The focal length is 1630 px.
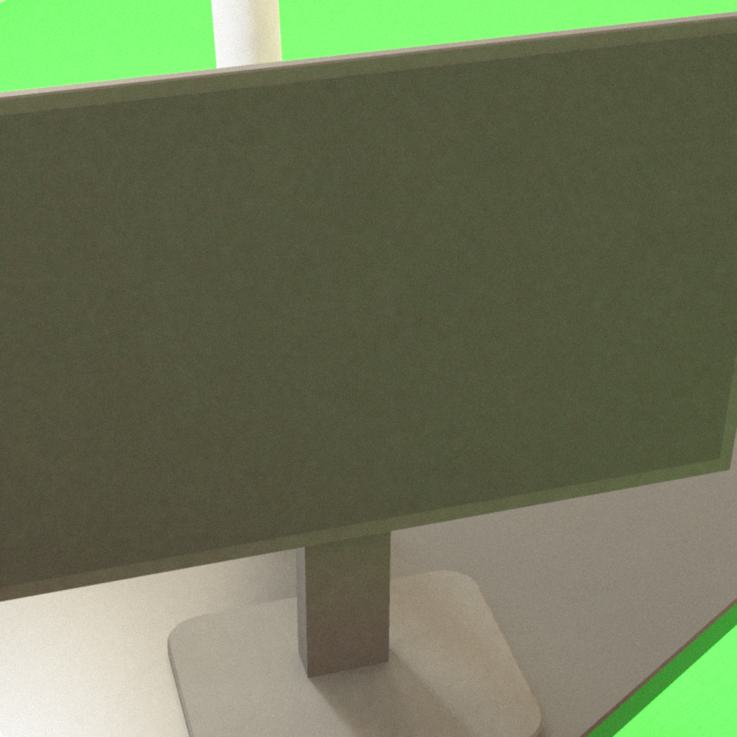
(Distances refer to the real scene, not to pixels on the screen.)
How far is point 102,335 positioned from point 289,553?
35.8cm

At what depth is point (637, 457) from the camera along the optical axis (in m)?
1.019

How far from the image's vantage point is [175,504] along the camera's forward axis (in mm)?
938

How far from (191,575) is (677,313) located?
40.5 centimetres

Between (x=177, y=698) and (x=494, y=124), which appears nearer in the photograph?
(x=494, y=124)

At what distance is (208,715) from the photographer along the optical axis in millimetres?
1031

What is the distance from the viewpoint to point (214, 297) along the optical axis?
2.851 ft

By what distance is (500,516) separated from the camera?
1.212m

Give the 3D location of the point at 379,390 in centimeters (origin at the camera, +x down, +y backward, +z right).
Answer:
(1.3, -93.4, 0.7)

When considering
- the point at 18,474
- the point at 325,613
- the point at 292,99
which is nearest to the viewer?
the point at 292,99

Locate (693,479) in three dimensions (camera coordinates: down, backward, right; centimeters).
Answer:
(8.5, -125.0, 24.9)

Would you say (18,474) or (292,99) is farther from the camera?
(18,474)

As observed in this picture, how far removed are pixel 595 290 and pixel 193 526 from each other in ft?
0.887

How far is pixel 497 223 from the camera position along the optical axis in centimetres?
89.4

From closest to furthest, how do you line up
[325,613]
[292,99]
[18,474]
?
[292,99]
[18,474]
[325,613]

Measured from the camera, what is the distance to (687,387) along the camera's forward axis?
0.998 m

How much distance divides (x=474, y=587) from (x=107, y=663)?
25.6cm

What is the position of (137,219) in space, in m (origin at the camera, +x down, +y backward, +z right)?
(-0.076, -0.831, -0.118)

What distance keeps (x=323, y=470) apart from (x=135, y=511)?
0.112 meters

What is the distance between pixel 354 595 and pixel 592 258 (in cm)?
26.9

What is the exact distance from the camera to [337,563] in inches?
39.82

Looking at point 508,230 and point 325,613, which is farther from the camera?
point 325,613

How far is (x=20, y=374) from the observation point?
862mm
